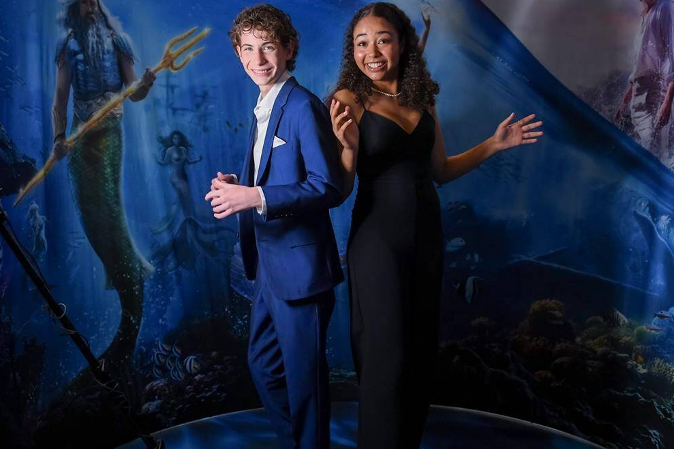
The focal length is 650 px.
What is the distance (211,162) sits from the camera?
348 cm

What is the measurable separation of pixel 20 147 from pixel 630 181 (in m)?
2.71

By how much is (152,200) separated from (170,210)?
0.36 feet

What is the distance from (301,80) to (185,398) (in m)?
1.87

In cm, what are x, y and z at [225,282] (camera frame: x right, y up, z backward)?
(-62, -32, -359)

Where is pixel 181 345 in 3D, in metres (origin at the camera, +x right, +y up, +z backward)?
(-0.83, -0.64, -3.47)

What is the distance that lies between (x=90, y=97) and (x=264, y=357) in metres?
1.46

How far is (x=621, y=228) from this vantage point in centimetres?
312

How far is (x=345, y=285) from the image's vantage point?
3825 millimetres

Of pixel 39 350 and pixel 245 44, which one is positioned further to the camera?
pixel 39 350

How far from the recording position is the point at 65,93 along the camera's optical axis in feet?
9.38

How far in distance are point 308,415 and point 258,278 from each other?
546 mm

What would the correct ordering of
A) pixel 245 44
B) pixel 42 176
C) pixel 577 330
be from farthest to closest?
pixel 577 330 → pixel 42 176 → pixel 245 44

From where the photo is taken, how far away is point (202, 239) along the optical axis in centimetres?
349

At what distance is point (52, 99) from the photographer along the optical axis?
2806 mm

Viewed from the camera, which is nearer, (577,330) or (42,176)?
(42,176)

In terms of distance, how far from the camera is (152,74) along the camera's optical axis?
3250mm

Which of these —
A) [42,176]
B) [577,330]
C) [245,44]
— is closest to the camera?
[245,44]

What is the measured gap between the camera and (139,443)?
3286 millimetres

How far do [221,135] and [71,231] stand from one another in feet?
3.10

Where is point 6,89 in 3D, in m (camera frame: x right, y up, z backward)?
(-1.32, 0.54, -2.62)

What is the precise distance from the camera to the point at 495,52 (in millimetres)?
3404

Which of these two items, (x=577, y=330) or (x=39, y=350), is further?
(x=577, y=330)
